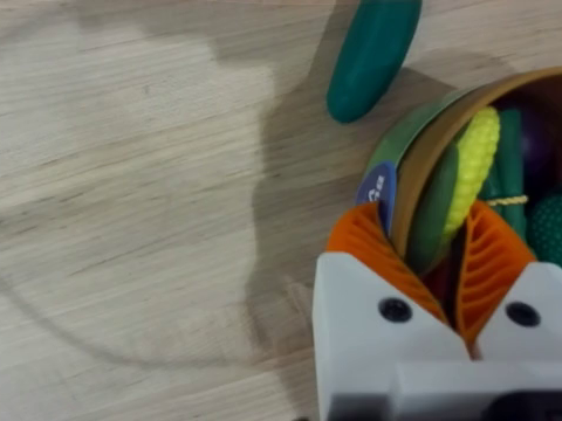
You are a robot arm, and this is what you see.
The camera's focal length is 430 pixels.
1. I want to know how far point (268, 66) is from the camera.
23.0 cm
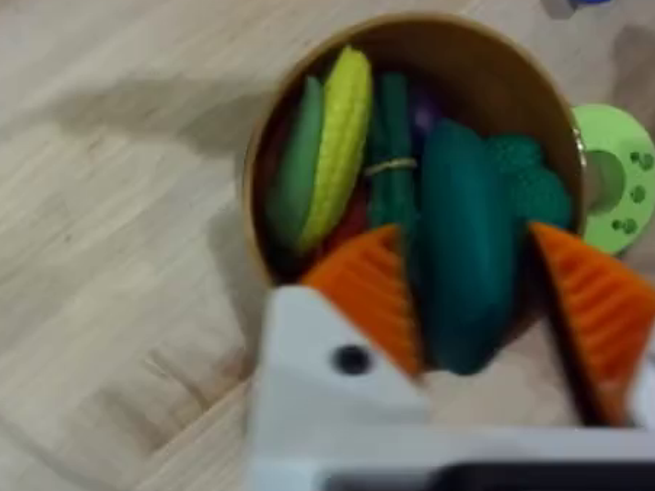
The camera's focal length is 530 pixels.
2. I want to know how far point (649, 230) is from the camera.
33.4 cm
